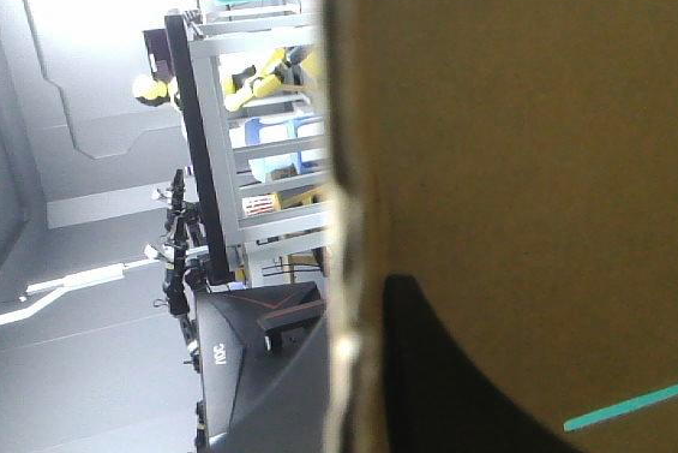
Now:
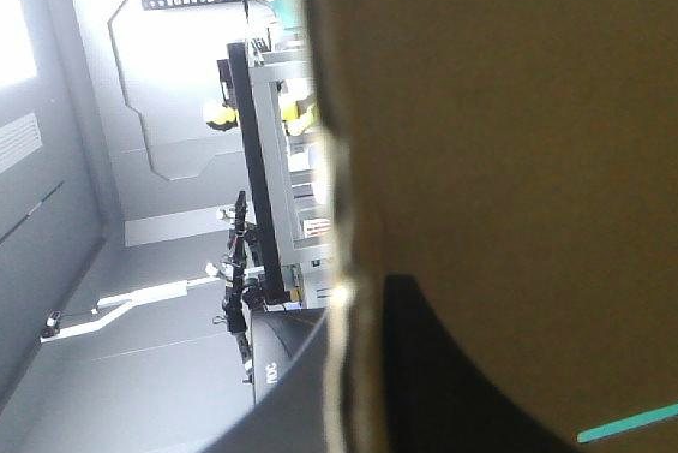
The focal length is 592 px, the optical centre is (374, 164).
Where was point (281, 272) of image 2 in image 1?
[226, 252]
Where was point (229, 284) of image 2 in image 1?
[170, 266]
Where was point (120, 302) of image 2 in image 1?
[51, 288]
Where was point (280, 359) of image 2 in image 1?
[228, 340]
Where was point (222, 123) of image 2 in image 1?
[153, 98]
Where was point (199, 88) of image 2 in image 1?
[125, 59]
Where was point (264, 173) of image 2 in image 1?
[206, 152]
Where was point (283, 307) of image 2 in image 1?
[227, 287]
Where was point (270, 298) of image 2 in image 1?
[214, 279]
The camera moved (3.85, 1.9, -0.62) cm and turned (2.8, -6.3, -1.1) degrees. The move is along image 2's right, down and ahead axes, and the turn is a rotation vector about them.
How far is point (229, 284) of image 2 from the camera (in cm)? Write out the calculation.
Same point in image 1: (170, 266)
Lens distortion: small
Corrected for the turn = (170, 266) rotated by (-2.8, 6.3, 1.1) degrees = (237, 289)
Disparity in x = 237 − 229 = 8 px, too small to triangulate
Depth ≈ 239.7 cm
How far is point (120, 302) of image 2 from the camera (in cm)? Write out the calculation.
Same point in image 1: (51, 288)
Lens distortion: small
Corrected for the turn = (51, 288) rotated by (-2.8, 6.3, 1.1) degrees = (126, 306)
Disparity in x = 126 − 120 = 6 px, too small to triangulate
Depth ≈ 282.5 cm
